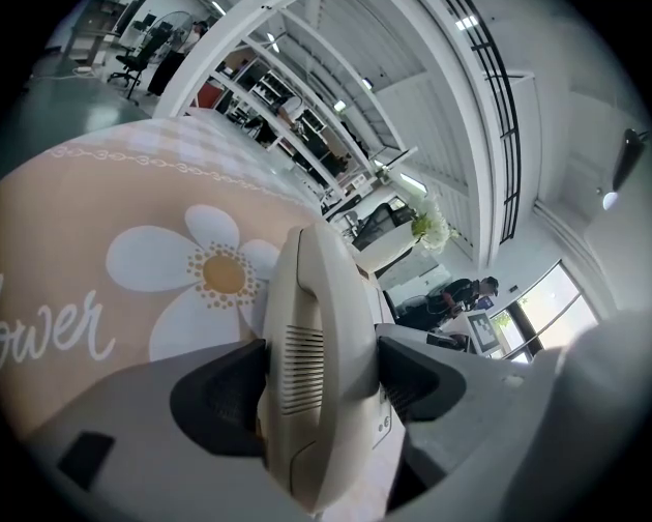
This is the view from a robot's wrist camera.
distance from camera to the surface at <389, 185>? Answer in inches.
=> 180.1 in
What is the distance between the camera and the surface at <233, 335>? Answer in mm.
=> 103 mm
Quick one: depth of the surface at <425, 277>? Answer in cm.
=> 309.5 cm
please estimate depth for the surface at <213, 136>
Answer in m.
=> 0.224 m
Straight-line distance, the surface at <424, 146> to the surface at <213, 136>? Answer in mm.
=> 3476 mm
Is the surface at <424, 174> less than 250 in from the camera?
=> yes
